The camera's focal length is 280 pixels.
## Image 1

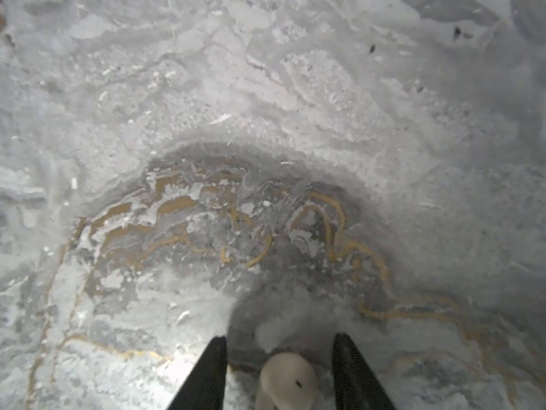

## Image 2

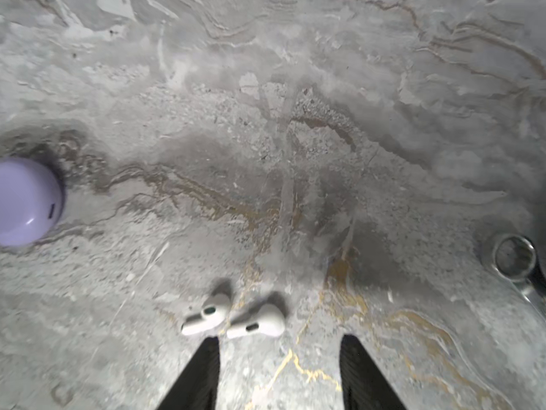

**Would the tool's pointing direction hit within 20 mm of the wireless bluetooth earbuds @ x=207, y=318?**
nope

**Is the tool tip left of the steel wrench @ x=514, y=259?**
yep

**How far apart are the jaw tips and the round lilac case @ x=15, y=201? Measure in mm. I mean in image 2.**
172 mm

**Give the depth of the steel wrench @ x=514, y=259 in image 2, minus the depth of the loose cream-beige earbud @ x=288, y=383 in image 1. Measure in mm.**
51 mm

